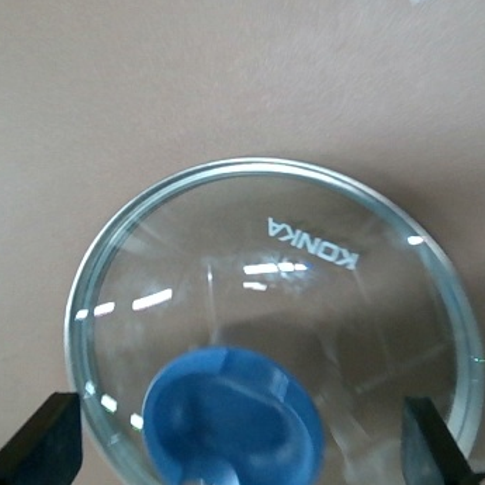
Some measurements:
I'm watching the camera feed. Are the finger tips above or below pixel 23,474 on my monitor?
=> Above.
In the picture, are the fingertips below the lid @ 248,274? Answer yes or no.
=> Yes.
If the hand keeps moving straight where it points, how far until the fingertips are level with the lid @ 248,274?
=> About 61 millimeters.
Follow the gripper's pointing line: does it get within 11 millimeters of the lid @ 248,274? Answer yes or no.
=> No.
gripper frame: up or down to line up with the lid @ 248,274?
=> Up.
